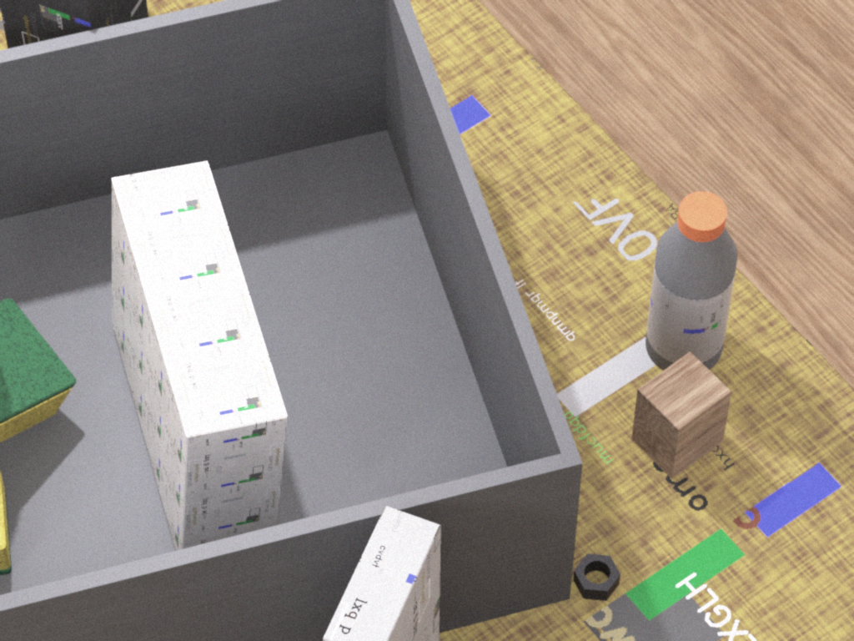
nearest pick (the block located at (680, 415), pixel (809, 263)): the block located at (680, 415)
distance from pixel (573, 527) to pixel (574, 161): 1.2 feet
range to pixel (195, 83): 6.5 feet
